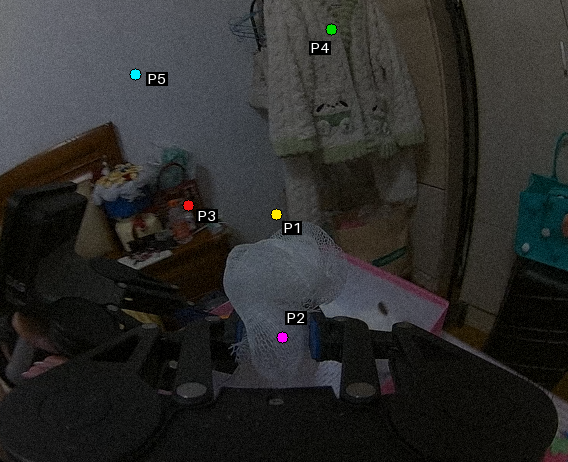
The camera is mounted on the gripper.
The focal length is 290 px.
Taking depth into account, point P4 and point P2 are 34.9 inches apart.
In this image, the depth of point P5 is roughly 38.2 inches.
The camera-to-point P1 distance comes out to 61.1 inches.
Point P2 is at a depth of 4.2 inches.
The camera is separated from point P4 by 27.4 inches.
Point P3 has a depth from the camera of 42.2 inches.
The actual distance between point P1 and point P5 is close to 39.9 inches.
